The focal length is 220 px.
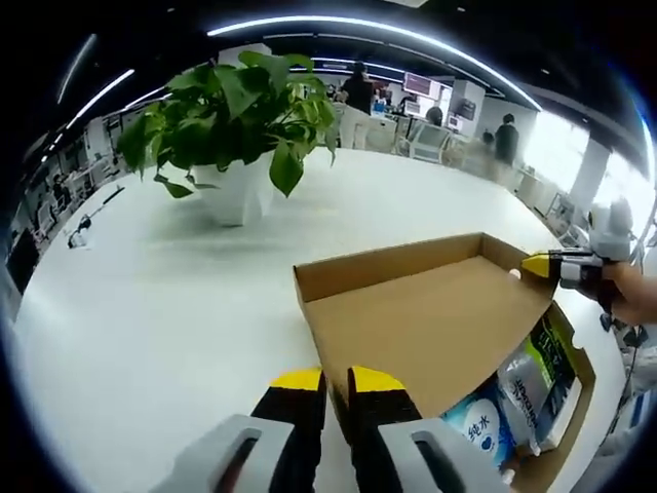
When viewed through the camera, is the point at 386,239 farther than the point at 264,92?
Yes

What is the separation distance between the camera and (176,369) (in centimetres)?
17.0

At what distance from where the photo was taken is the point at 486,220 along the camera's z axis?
0.499 m

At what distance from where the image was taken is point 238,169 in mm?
264

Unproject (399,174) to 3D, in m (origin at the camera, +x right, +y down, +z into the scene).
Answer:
(0.197, -0.301, 0.631)

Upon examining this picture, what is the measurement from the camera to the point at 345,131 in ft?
7.233

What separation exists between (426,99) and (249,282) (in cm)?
344.3

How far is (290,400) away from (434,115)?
2688 millimetres

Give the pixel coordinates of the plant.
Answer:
(231,104)

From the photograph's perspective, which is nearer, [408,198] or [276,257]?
[276,257]

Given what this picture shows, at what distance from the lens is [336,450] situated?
144 millimetres

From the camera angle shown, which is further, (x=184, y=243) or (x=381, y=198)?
(x=381, y=198)

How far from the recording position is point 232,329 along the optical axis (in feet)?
0.720

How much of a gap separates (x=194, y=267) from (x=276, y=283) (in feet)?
0.456

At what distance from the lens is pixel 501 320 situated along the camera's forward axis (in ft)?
0.554

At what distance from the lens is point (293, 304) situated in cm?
25.5

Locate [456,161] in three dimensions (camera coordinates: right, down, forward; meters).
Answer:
(1.682, -1.515, 2.492)

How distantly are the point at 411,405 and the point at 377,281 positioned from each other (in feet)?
0.551
